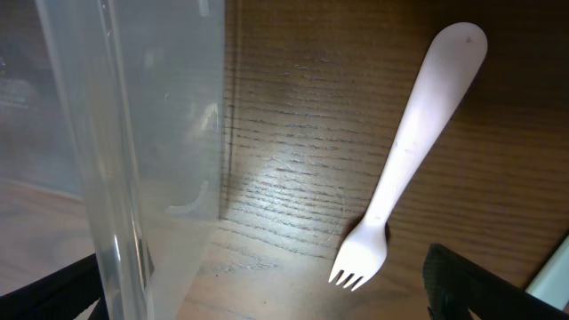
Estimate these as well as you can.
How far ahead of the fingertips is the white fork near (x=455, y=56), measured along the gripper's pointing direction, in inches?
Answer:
roughly 2.0 in
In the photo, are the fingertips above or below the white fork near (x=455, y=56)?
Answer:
below
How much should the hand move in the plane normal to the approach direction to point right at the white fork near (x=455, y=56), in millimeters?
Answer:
right by 70 mm, up by 61 mm
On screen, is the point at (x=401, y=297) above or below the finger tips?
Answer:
below
